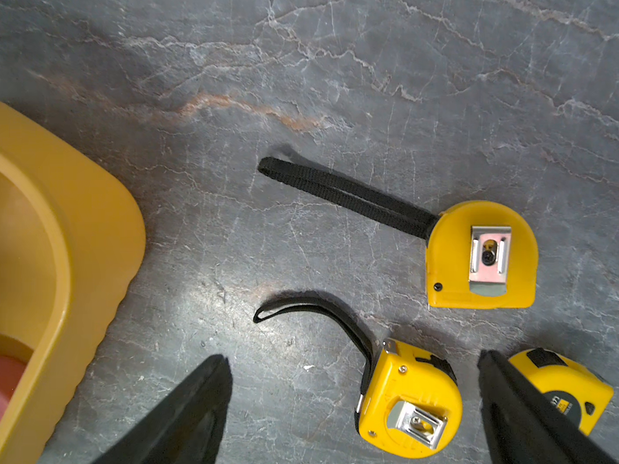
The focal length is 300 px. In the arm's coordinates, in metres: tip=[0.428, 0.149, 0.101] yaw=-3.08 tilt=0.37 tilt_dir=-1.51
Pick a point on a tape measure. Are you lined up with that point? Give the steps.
Tape measure: pixel (408, 411)
Where the gripper would land: (354, 283)
Error right in the picture ≈ 0.032 m
Error up in the picture ≈ -0.064 m
Picture right, in the arm's axes = (cos(yaw), sin(yaw)) = (cos(-3.08), sin(-3.08)) = (-0.998, -0.062)
Picture up, in the arm's axes = (-sin(yaw), cos(yaw)) = (0.062, -0.998)
Move = error right × picture right + error up × picture up = 0.032 × (-0.998, -0.062) + (-0.064) × (0.062, -0.998) = (-0.036, 0.062) m
Goal = tip + move = (0.428, 0.149) + (-0.036, 0.062) = (0.392, 0.211) m
Length of the move = √((-0.036)² + 0.062²) = 0.072 m
Lined up (within 0.02 m)? 0.072 ≥ 0.02, so no
